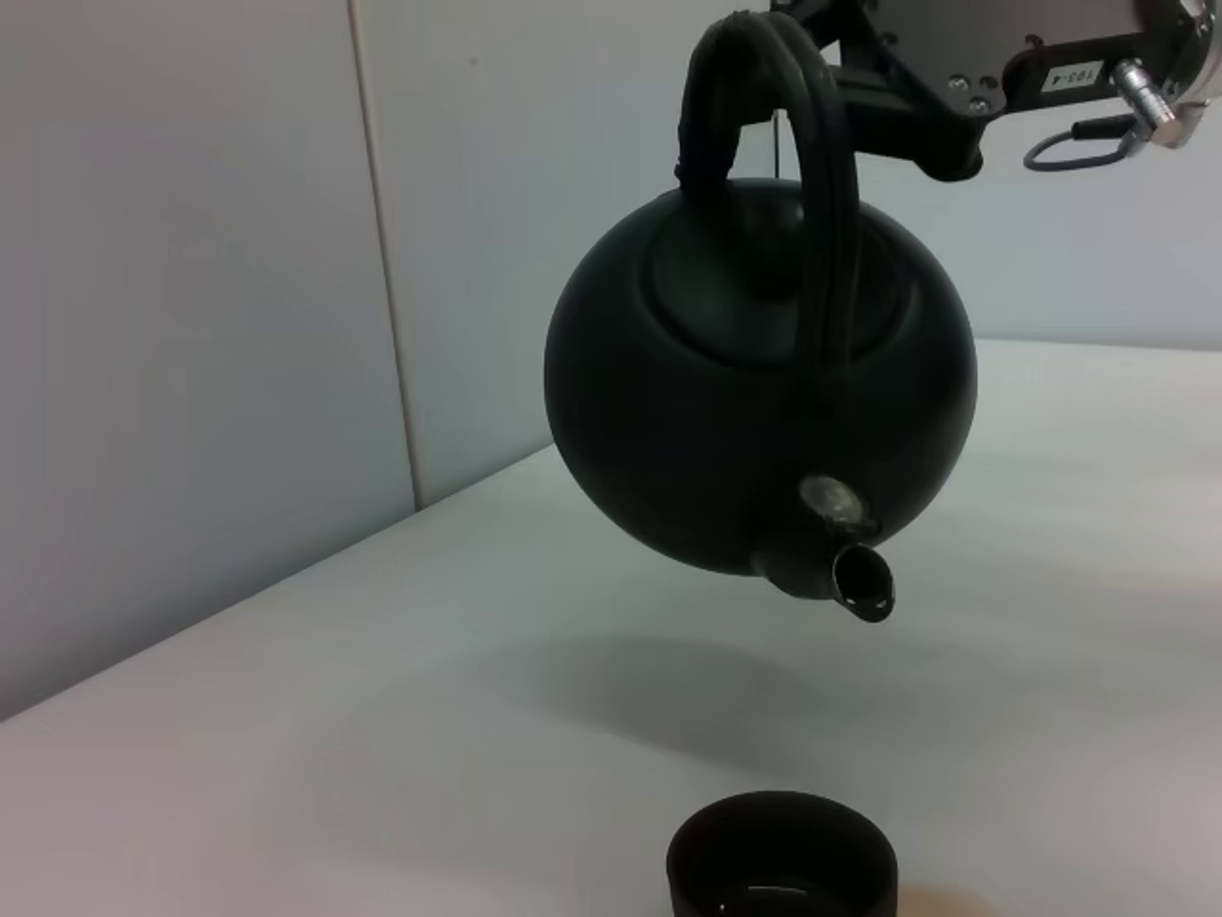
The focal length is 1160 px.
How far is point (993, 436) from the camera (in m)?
0.611
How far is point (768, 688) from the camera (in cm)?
38.9
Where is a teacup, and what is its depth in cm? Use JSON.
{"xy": [779, 864], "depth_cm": 28.5}
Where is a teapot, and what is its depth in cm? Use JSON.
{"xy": [755, 411], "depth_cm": 27.7}
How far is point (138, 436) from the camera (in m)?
0.454
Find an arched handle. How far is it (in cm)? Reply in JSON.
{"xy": [827, 172], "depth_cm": 24.5}
